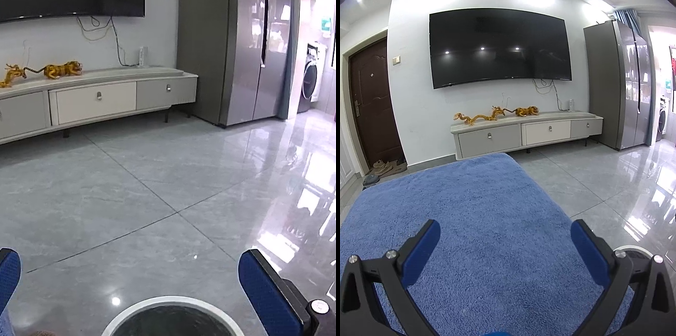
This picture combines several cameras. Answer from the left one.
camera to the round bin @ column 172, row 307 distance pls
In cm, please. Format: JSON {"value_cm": 41}
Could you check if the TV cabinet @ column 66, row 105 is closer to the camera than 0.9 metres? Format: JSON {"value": false}
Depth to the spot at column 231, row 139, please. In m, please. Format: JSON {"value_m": 1.84}
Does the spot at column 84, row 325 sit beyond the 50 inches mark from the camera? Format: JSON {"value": false}
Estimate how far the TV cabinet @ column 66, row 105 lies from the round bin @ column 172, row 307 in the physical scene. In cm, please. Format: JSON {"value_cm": 134}
